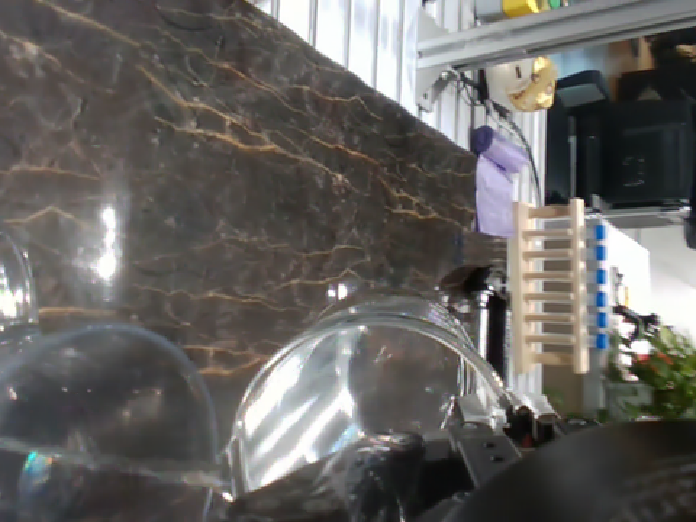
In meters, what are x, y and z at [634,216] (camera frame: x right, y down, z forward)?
(1.419, -0.219, 3.191)

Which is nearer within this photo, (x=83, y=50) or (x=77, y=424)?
(x=77, y=424)

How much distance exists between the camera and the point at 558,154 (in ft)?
10.12

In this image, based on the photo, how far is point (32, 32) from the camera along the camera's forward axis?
0.32m

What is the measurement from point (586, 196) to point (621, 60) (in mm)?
2279

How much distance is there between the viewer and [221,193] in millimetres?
421

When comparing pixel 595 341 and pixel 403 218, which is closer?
pixel 403 218

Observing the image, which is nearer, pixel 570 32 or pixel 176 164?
pixel 176 164

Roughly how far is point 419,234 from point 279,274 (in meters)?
0.22

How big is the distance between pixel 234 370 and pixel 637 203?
10.042 ft

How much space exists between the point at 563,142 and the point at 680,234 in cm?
108.3

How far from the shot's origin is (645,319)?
7.193 feet

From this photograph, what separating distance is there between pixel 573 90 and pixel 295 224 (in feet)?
9.40

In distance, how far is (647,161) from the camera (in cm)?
303.2

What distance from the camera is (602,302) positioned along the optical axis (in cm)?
87.0

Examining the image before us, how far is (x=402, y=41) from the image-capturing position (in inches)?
25.04

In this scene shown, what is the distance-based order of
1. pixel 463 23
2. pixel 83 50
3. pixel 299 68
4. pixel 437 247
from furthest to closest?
1. pixel 463 23
2. pixel 437 247
3. pixel 299 68
4. pixel 83 50

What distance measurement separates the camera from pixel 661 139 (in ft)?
9.74

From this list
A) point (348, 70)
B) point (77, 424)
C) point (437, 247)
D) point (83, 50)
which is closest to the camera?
point (77, 424)

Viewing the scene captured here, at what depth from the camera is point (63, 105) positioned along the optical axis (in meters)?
0.33

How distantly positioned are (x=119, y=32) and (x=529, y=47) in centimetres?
39.1

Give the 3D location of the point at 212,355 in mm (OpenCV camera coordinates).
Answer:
(-83, 59, 410)

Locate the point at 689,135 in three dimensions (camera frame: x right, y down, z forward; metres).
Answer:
(1.546, -0.568, 2.909)
